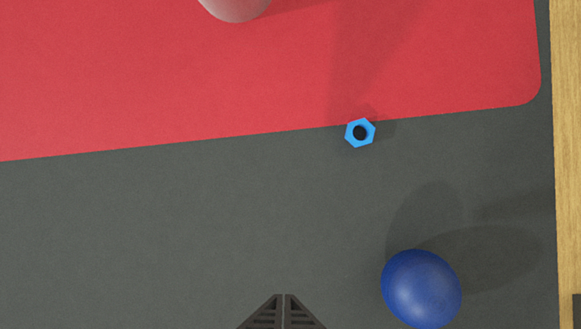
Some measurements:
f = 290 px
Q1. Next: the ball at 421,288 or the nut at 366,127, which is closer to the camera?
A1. The ball is the nearer one.

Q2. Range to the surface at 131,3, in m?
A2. Approximately 0.192 meters.

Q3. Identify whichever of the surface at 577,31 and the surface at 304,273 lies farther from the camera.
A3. The surface at 577,31, it's more distant.

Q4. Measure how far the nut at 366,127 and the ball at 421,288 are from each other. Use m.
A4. Roughly 0.096 meters.

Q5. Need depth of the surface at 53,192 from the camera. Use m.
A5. The depth is 0.193 meters.

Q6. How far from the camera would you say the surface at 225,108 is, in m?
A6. Looks like 0.191 meters.

